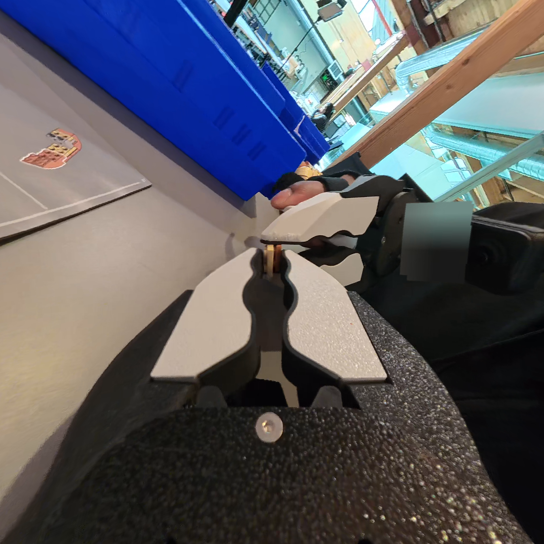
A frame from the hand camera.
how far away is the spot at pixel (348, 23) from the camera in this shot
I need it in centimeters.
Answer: Depth: 496.6 centimeters.
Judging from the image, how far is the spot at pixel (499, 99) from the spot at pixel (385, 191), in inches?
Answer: Around 187.8 inches, point to point.
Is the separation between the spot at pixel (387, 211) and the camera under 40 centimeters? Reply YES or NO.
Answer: YES
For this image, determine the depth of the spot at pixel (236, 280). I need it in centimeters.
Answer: 9.9 centimeters.
